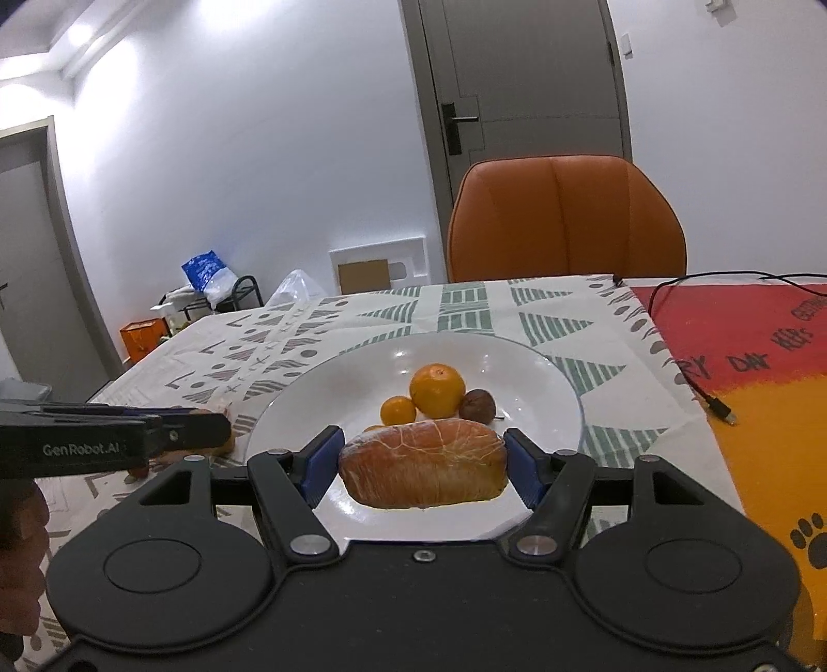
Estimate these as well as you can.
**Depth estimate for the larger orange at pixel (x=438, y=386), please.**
Around 26 cm.

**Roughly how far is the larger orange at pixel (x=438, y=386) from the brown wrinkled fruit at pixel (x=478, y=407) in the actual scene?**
Around 3 cm.

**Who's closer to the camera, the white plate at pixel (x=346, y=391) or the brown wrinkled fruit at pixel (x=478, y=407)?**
The brown wrinkled fruit.

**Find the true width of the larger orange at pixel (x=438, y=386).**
Around 4 cm.

